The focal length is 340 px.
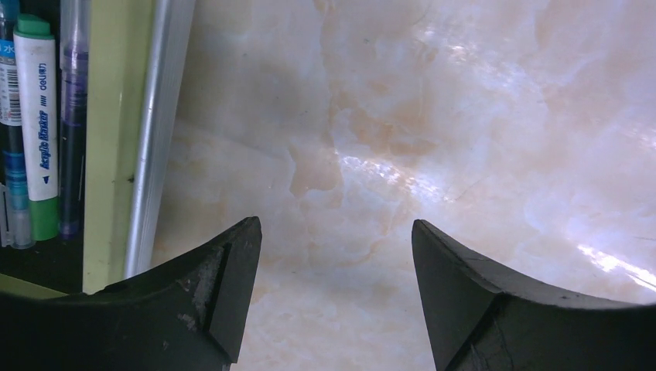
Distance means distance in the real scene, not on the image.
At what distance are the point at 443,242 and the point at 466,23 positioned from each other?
3.73 inches

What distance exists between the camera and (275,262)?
218 mm

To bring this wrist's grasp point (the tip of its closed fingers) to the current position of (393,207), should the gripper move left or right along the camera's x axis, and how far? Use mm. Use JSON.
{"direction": "right", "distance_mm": 34}

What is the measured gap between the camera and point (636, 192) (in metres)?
0.168

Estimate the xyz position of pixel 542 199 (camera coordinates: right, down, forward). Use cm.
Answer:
(11.1, 0.7, 17.5)

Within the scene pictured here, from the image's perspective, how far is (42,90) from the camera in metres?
0.147

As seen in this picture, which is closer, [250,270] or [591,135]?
[250,270]

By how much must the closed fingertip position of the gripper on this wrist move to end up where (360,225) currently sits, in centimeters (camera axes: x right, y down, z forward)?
(1.6, 0.4, 4.7)

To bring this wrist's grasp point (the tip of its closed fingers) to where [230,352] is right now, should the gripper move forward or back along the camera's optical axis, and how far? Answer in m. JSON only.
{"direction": "back", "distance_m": 0.040}

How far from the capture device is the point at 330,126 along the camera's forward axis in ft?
0.556

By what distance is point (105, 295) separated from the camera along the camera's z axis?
0.067 meters

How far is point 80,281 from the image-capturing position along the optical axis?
0.716 feet

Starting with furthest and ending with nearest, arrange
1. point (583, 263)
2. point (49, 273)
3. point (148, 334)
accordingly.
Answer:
point (49, 273) > point (583, 263) > point (148, 334)

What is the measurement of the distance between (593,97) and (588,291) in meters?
0.122

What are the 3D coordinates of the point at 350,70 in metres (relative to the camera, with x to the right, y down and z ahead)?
(0.008, -0.054, 0.156)

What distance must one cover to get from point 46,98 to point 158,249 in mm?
112

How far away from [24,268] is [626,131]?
1.161ft

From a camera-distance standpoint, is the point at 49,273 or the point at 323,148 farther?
the point at 49,273

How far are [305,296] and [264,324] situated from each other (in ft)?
0.150

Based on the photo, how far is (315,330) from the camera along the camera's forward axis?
0.807 feet

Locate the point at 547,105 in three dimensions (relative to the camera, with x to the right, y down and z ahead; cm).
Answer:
(9.9, -3.7, 15.3)

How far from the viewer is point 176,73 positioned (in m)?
0.102

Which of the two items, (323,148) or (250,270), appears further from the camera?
(323,148)

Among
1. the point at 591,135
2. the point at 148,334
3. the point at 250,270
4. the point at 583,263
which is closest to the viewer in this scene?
the point at 148,334

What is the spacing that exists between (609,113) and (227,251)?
175 mm

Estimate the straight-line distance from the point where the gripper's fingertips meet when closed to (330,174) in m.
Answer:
0.042

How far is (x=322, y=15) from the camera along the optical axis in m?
0.146
